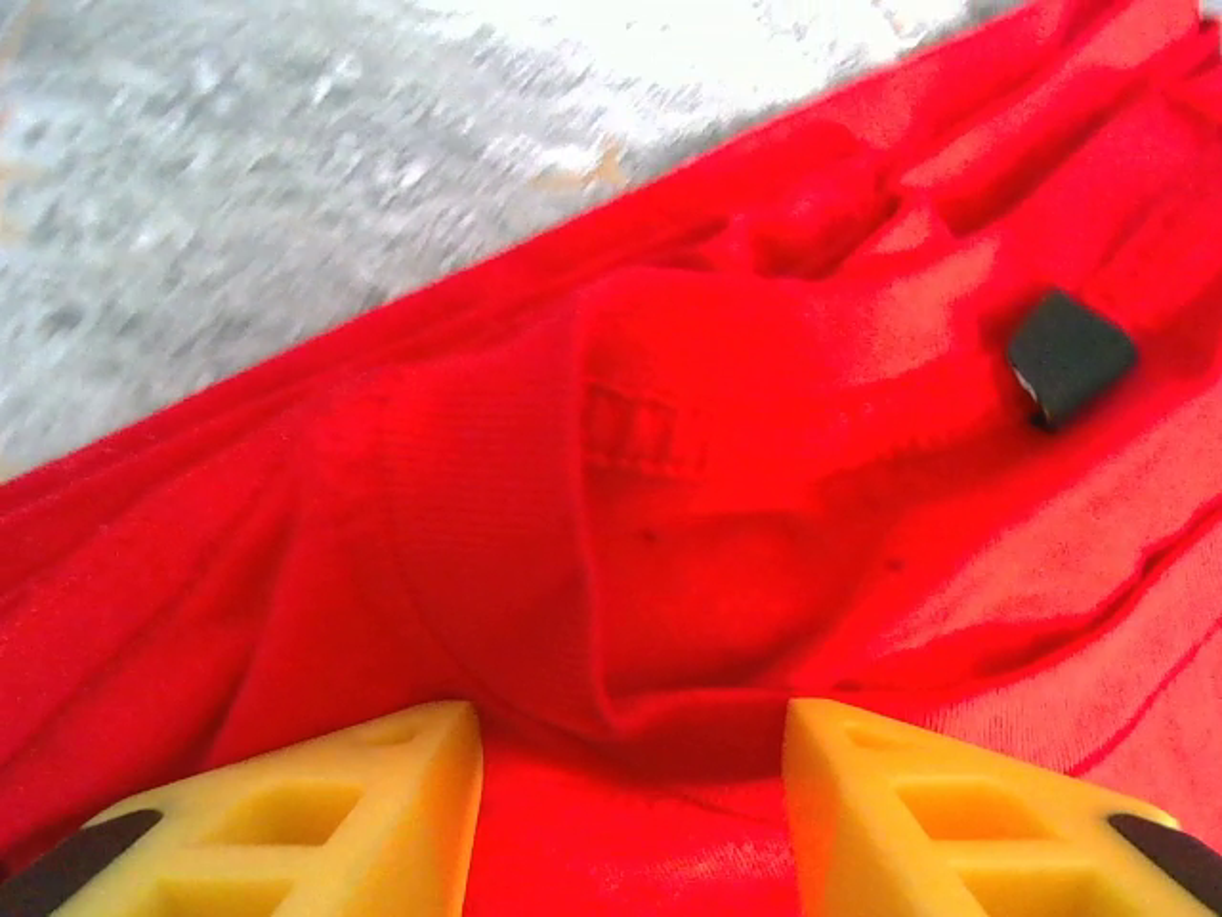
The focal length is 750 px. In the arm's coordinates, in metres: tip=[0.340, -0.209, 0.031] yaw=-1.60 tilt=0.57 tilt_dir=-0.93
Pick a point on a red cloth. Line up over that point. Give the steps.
Red cloth: at (697, 463)
Going straight down, the gripper lands at: (630, 741)
Offset right in the picture ≈ 0.009 m
Offset up in the picture ≈ 0.034 m
Picture right, in the arm's axes = (cos(yaw), sin(yaw)) = (cos(-1.60), sin(-1.60)) = (-0.029, -1.000)
Picture up, in the arm's axes = (-sin(yaw), cos(yaw)) = (1.000, -0.029)
Move = offset right × picture right + offset up × picture up = 0.009 × (-0.029, -1.000) + 0.034 × (1.000, -0.029) = (0.034, -0.010) m
New position = tip + move = (0.340, -0.209) + (0.034, -0.010) = (0.374, -0.219) m
Length of the move = √(0.034² + (-0.010)²) = 0.035 m
Lined up already (within 0.02 m)? 0.035 ≥ 0.02, so no
